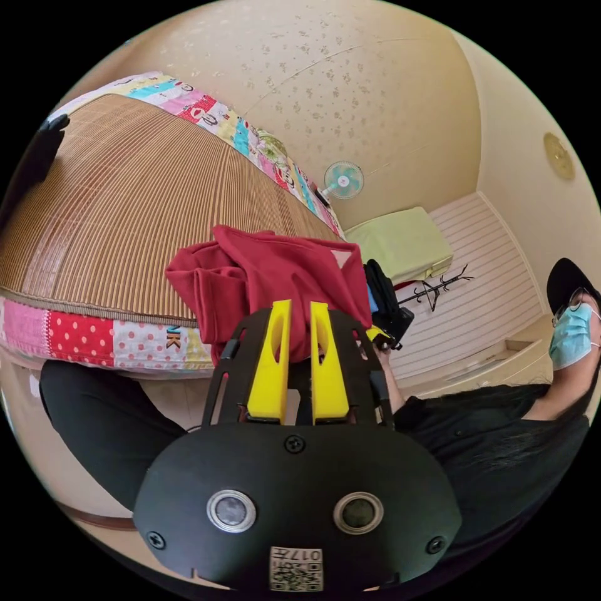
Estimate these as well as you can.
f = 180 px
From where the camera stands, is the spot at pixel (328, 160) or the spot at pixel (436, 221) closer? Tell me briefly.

The spot at pixel (328, 160), I think.

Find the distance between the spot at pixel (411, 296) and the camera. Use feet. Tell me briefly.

Somewhere near 7.4ft.

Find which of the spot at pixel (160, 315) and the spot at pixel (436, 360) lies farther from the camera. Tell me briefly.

The spot at pixel (436, 360), by depth.

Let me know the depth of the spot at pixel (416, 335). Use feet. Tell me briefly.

Close to 7.5ft.

